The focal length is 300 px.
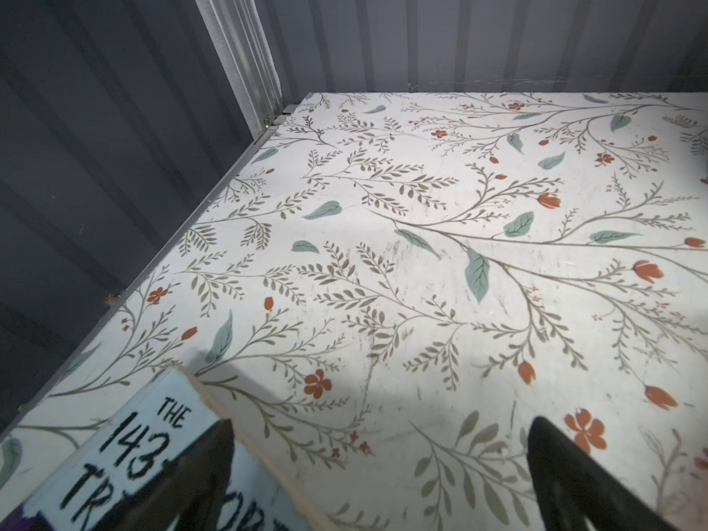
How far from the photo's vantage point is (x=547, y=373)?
14.1 cm

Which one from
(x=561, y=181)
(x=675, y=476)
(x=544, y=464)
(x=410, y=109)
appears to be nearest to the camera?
(x=544, y=464)

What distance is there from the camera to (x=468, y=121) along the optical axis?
0.299 m

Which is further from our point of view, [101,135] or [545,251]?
[101,135]

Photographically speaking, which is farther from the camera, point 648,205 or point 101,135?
point 101,135

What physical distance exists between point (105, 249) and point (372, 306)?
25.4 cm

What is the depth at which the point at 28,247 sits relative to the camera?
0.237 meters

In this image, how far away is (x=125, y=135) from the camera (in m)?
0.289

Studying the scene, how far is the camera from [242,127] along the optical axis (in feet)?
1.407

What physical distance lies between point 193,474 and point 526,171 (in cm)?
27.0

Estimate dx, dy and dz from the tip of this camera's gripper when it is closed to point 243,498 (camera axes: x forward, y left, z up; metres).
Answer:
(0.016, 0.046, -0.027)

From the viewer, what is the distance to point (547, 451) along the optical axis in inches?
3.12

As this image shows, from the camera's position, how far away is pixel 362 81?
15.47 inches

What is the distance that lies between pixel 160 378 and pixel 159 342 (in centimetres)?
4.9

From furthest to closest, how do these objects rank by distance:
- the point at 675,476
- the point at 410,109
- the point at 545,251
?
the point at 410,109 → the point at 545,251 → the point at 675,476

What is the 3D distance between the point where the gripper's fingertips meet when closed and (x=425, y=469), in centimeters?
5.3

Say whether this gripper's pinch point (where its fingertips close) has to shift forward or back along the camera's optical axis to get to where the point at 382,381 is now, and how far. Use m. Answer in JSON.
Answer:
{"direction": "forward", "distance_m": 0.061}

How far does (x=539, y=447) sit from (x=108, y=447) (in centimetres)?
17.3

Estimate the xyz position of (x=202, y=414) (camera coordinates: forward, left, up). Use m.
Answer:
(0.136, 0.065, -0.061)

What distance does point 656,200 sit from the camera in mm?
194

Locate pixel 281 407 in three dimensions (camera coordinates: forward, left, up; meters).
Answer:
(0.157, 0.037, -0.068)

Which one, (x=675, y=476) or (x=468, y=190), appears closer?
(x=675, y=476)

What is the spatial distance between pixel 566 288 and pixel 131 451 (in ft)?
0.761

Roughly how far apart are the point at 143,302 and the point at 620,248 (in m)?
0.321

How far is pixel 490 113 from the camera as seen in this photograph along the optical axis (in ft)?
0.984

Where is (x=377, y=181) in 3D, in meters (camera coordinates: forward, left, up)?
(0.261, -0.022, 0.069)

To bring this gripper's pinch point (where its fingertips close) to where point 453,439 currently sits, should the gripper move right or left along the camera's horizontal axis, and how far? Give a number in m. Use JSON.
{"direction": "right", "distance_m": 0.038}
